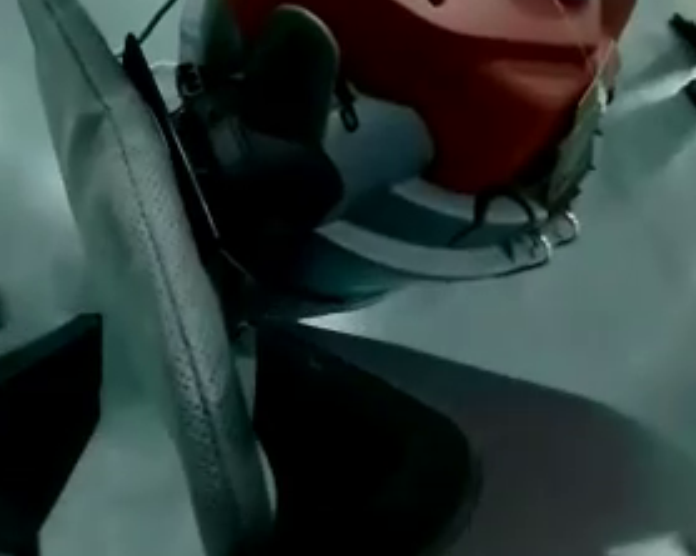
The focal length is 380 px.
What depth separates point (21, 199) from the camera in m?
0.380

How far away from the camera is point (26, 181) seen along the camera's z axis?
0.384 m

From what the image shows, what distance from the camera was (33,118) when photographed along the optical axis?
1.284 ft

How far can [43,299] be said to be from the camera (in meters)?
0.384

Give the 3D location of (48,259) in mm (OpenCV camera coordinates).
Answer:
(-371, 2, 391)

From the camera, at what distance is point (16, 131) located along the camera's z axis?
380 mm

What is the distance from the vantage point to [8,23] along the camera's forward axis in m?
0.377

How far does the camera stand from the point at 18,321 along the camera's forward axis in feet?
1.210

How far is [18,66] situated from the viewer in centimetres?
38.4

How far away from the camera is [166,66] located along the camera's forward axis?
1.558 ft
